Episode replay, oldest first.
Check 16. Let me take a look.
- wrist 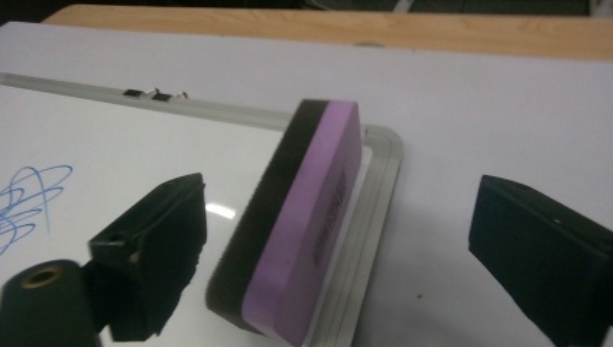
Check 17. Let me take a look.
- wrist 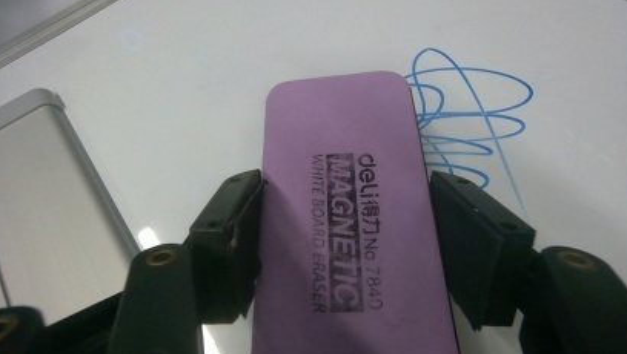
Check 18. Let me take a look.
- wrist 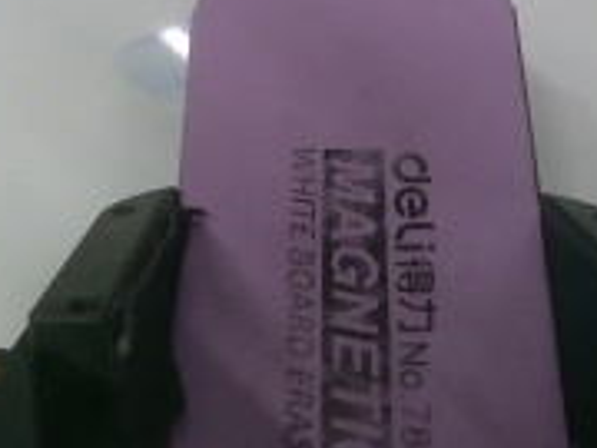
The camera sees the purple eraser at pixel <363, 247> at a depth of 8.5 cm.
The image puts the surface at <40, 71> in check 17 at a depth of 18.9 cm.
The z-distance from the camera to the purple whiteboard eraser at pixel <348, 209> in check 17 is 8.2 cm.
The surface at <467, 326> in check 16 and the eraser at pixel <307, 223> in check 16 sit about 8.9 cm from each other.
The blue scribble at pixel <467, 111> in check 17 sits 13.9 cm from the camera.
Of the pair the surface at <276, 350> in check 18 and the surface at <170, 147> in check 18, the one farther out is the surface at <170, 147> in check 18.
